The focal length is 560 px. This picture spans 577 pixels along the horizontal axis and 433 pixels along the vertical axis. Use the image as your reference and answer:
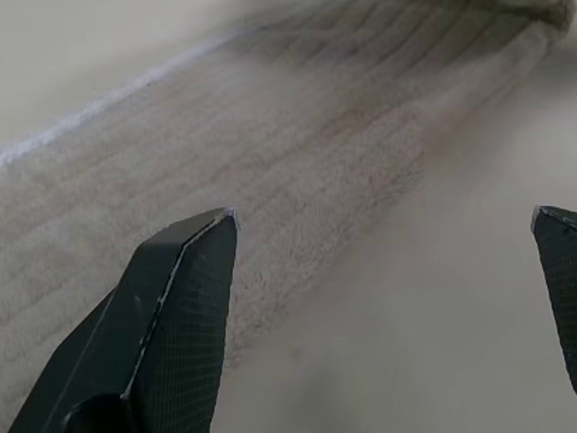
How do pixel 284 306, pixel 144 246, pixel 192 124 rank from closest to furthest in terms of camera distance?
1. pixel 144 246
2. pixel 284 306
3. pixel 192 124

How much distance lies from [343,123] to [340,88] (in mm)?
23

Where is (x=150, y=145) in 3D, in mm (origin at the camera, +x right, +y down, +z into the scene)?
(-49, -26, 204)

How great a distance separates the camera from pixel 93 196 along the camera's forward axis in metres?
0.188

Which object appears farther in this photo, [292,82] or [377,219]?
[292,82]

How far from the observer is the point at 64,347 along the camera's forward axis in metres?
0.068

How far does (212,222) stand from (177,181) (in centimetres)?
9.9

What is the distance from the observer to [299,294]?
0.155 metres

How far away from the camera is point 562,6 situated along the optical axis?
0.762 feet

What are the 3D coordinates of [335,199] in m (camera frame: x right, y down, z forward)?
(0.015, -0.005, 0.178)

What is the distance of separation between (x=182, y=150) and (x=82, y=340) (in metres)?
0.139

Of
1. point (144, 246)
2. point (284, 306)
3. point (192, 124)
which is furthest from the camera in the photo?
point (192, 124)

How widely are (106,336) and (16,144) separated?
0.173 metres

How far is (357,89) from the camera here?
0.218 metres

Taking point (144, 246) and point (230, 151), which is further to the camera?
point (230, 151)

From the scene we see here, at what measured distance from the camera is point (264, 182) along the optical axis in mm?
185

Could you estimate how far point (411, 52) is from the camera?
231 mm

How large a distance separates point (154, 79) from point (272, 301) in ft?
0.417

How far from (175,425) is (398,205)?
0.119 metres

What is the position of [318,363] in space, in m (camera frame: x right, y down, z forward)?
(0.007, 0.036, 0.140)

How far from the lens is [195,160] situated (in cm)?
19.6

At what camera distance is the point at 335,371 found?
138mm

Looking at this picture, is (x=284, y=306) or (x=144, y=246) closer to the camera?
(x=144, y=246)
